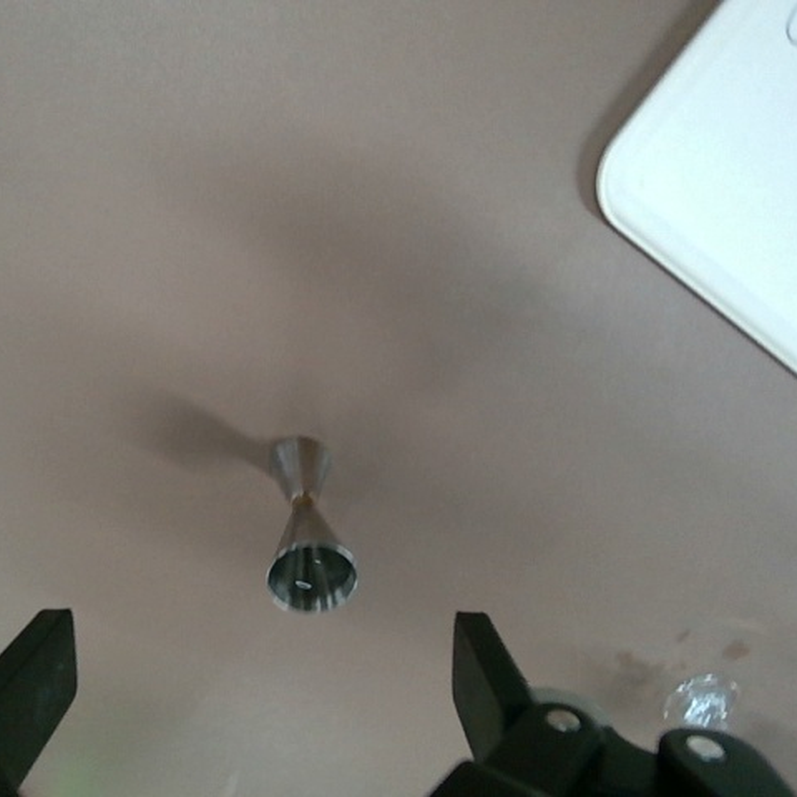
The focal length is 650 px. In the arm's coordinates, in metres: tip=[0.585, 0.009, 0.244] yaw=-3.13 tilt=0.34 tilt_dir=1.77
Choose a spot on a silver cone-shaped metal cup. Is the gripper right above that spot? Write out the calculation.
Silver cone-shaped metal cup: pixel (311, 576)
Going straight down, the gripper lands at: (257, 341)
Error right in the picture ≈ 0.023 m
Error up in the picture ≈ -0.096 m
Picture right, in the arm's axes = (cos(yaw), sin(yaw)) = (cos(-3.13), sin(-3.13)) = (-1.000, -0.012)
Picture up, in the arm's axes = (-sin(yaw), cos(yaw)) = (0.012, -1.000)
Move = error right × picture right + error up × picture up = 0.023 × (-1.000, -0.012) + (-0.096) × (0.012, -1.000) = (-0.024, 0.096) m
Goal = tip + move = (0.585, 0.009) + (-0.024, 0.096) = (0.561, 0.105) m
Length of the move = √((-0.024)² + 0.096²) = 0.099 m
Lined up (within 0.02 m)? 0.099 ≥ 0.02, so no
